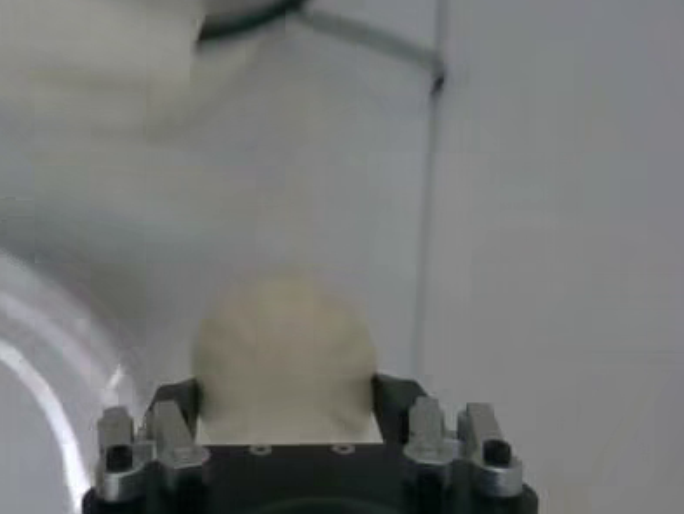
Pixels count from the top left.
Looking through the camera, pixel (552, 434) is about 21.5 in away.
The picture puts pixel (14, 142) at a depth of 13.6 in.
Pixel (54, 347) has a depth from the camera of 13.2 in.
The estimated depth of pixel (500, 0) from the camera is 22.9 in.
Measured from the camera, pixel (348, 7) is 19.5 in away.
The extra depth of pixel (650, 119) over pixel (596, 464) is 4.2 in.
